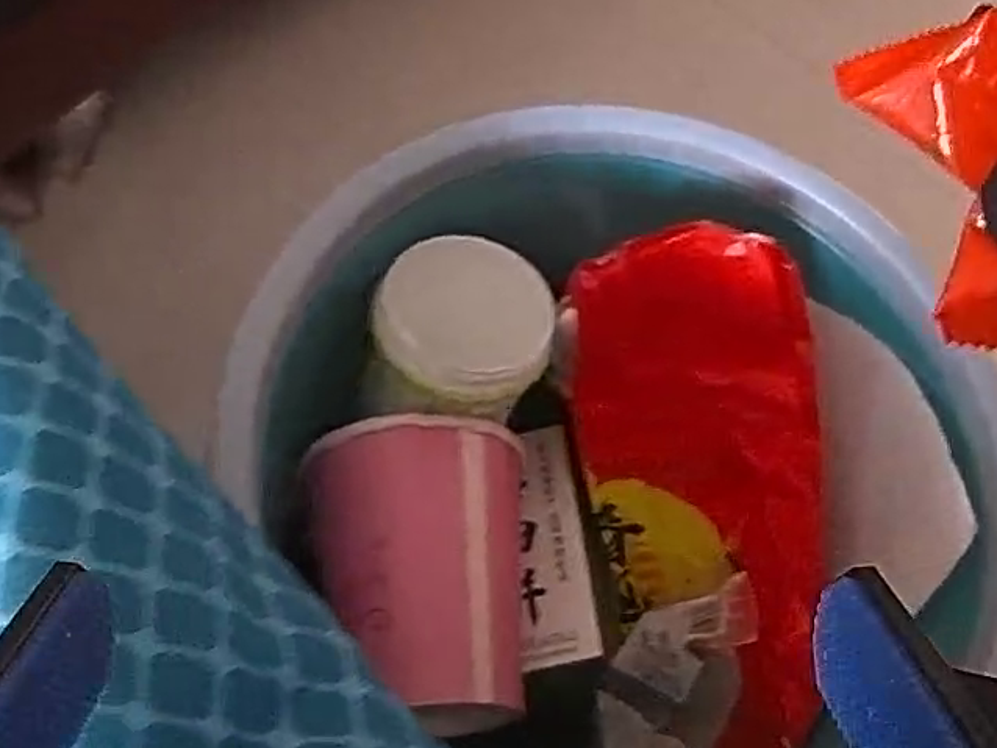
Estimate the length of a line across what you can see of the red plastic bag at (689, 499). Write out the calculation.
Physical size ≈ 7.5 cm
Opposite edges: (596, 508), (822, 488)
Size in pixels = sqrt((822 - 596)^2 + (508 - 488)^2) = 227 px
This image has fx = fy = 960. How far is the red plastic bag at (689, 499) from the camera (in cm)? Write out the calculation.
Distance from the camera = focal length * physical size / size in pixels = 960 * 7.5 / 227 = 31.7 cm
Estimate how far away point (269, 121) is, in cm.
80.4
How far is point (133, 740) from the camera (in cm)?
12.2
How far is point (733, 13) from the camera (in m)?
0.969
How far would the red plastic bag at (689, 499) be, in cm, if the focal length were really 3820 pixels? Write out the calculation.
Distance from the camera = focal length * physical size / size in pixels = 3820 * 7.5 / 227 = 126.2 cm
